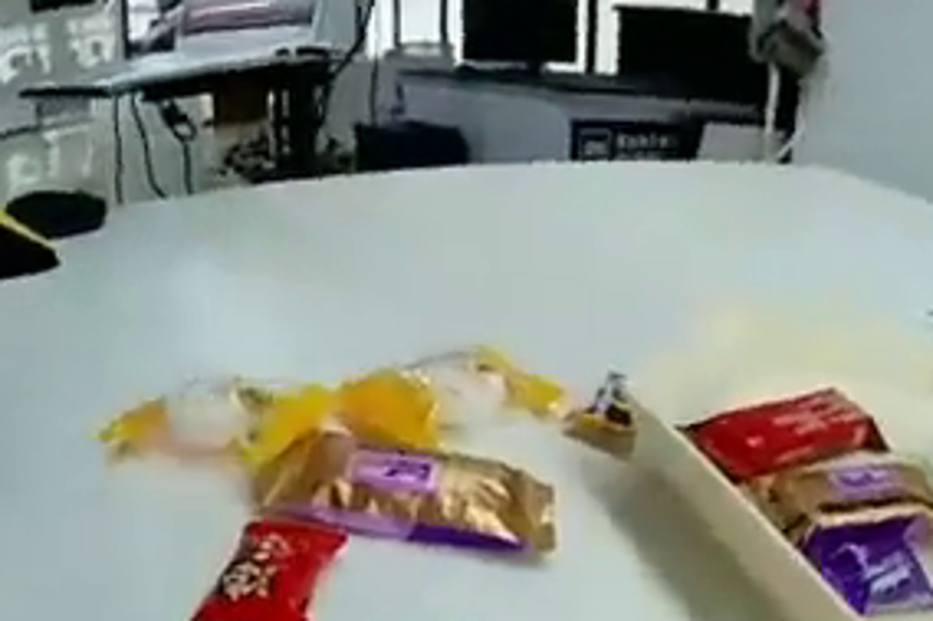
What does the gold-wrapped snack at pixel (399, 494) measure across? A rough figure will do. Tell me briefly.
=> Around 1 inch, I'd say.
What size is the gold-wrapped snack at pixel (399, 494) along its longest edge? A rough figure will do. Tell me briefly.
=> I'd put the gold-wrapped snack at pixel (399, 494) at 4 inches.
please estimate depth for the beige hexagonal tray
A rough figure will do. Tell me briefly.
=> The depth is 10 inches.
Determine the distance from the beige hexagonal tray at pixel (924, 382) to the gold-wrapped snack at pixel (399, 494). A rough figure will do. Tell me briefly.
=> I'd say 10 inches.
